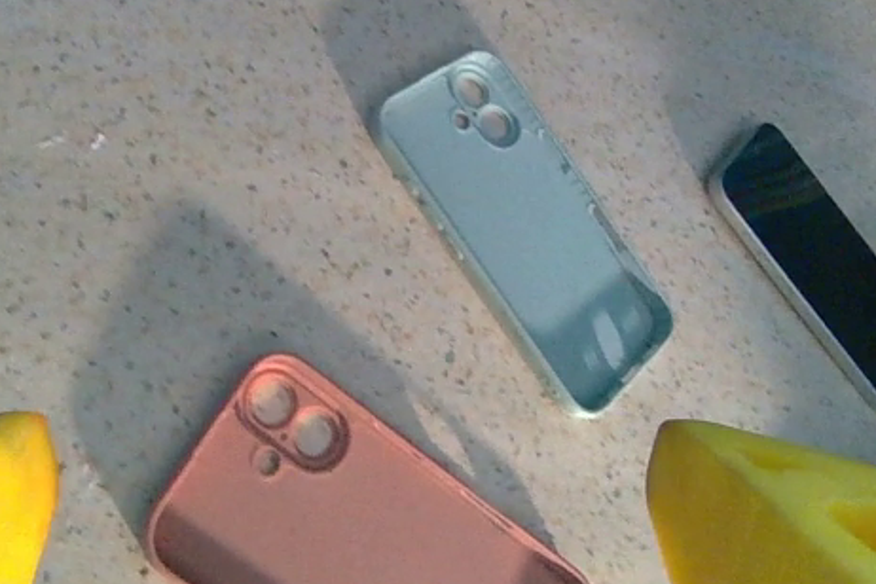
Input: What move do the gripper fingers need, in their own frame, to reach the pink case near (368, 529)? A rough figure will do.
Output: right by 1 centimeter / down by 13 centimeters / forward by 9 centimeters
